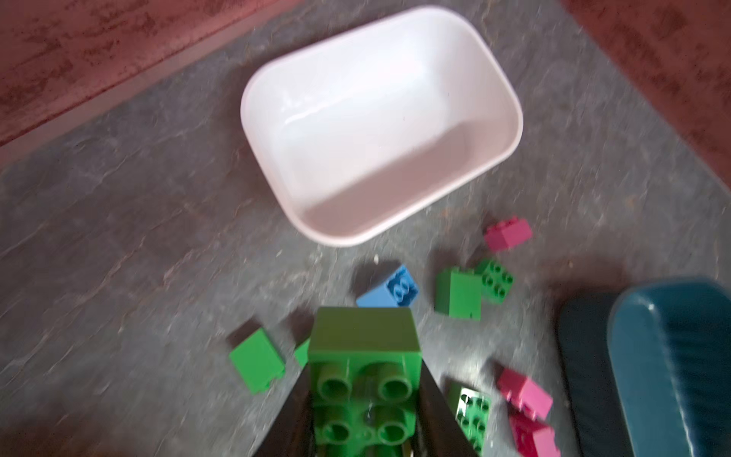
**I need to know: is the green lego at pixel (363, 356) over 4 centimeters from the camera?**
Yes.

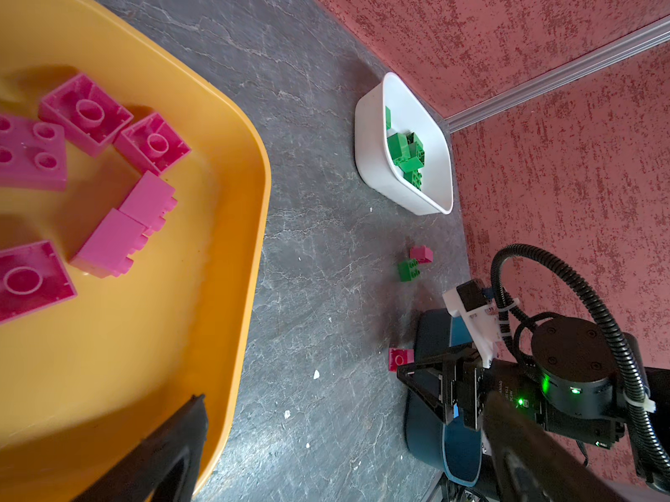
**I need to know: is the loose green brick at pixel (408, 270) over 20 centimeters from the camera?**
Yes.

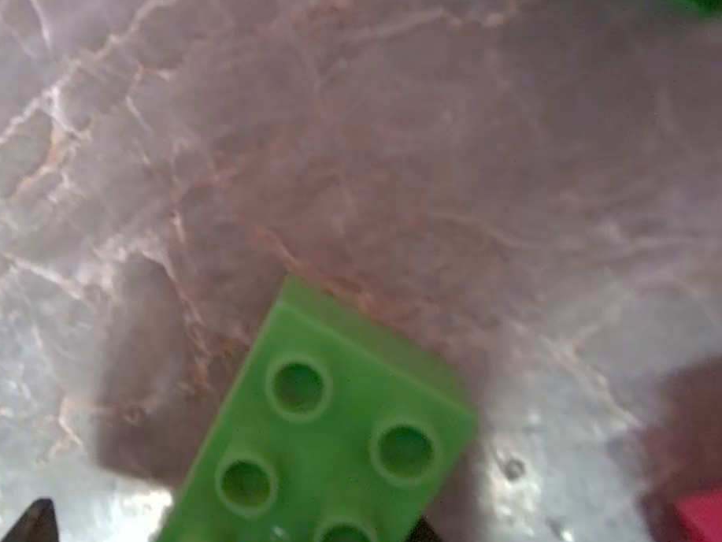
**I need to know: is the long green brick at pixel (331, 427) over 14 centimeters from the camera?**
No.

